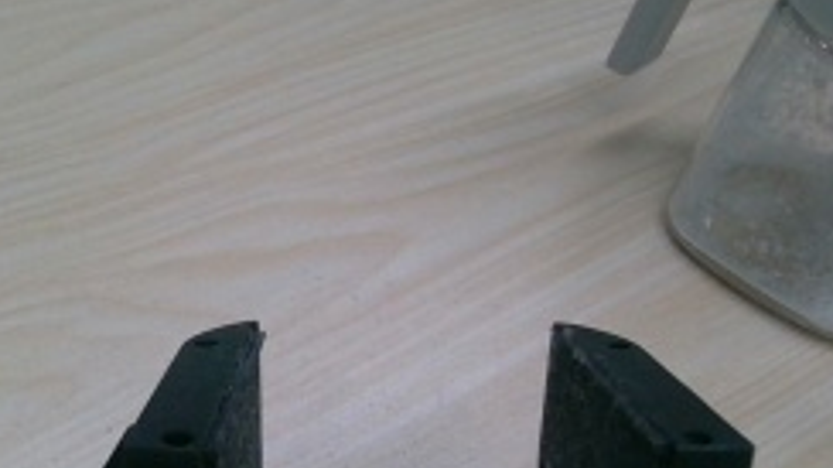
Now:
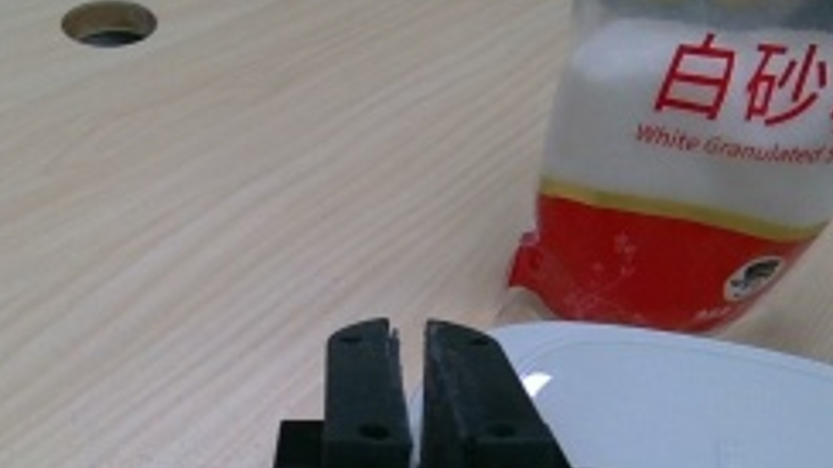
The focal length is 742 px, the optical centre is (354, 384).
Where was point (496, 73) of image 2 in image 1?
out of view
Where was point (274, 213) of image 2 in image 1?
out of view
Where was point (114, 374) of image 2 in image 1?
[517, 8]
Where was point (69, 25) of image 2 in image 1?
out of view
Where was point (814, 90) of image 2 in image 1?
out of view
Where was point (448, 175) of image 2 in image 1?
out of view
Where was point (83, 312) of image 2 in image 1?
out of view
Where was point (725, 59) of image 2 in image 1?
out of view
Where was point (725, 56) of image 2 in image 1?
out of view
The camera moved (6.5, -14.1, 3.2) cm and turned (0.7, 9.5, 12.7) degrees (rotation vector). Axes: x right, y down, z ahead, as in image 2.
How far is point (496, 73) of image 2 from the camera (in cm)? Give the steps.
In image 1: out of view, so can't triangulate
Depth by eye: about 39.8 cm
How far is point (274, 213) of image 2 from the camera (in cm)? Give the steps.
In image 1: out of view, so can't triangulate
Depth by eye: about 31.2 cm
